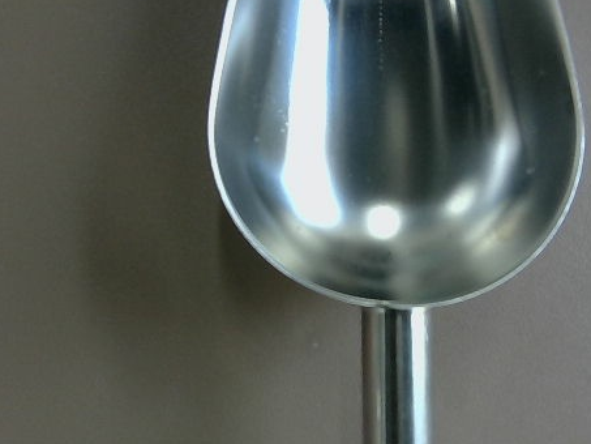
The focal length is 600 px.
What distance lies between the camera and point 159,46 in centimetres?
19.8

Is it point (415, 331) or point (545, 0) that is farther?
point (415, 331)

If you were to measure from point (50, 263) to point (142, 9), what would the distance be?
87mm

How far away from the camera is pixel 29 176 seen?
0.200 meters

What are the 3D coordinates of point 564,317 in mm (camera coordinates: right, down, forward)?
(90, 32, 196)

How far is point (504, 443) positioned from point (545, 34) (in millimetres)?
130

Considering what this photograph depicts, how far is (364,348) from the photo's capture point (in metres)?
0.191

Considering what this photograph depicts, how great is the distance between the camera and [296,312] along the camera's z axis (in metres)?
0.198

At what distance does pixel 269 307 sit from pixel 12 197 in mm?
90

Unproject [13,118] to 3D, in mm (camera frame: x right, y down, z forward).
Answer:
(-90, -33, 199)

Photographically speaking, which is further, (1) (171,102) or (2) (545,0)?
(1) (171,102)

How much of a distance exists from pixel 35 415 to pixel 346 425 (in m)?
0.102

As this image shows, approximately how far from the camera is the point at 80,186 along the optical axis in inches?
7.84

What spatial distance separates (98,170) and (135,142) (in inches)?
0.58

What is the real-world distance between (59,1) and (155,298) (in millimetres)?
100

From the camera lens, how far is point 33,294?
0.200 metres

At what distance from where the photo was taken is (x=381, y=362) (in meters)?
0.180

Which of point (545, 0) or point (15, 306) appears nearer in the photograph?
point (545, 0)

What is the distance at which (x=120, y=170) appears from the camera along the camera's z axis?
0.199 meters

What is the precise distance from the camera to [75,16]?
0.199 m

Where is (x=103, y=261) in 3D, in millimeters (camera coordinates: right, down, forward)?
(-62, 13, 199)
